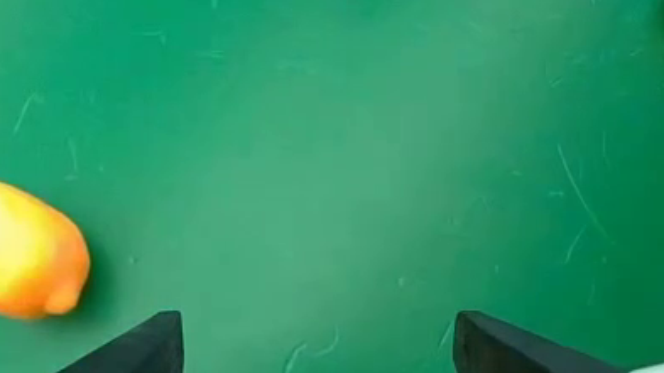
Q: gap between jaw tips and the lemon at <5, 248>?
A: 6.2 in
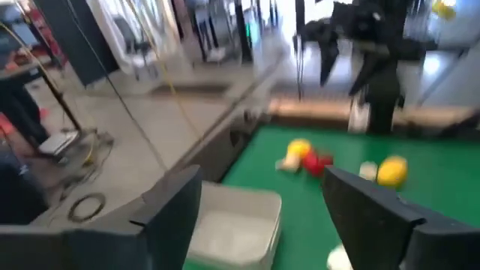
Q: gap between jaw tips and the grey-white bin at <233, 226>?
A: 17.5 in
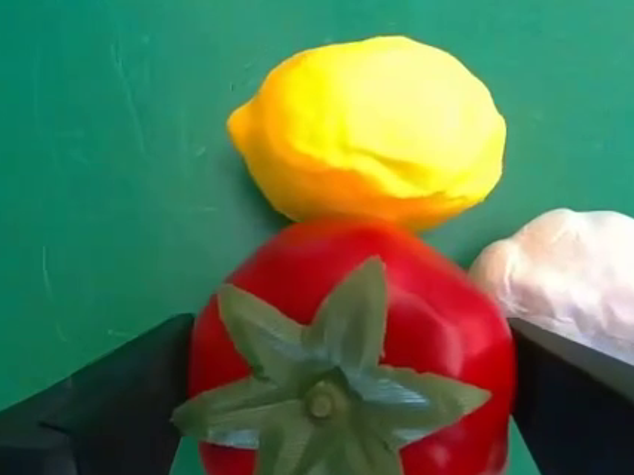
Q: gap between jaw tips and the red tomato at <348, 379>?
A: 1.3 in
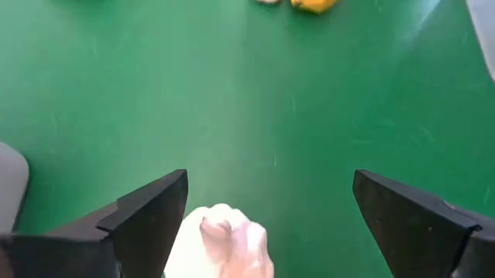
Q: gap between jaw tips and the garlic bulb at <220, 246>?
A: 1.3 in
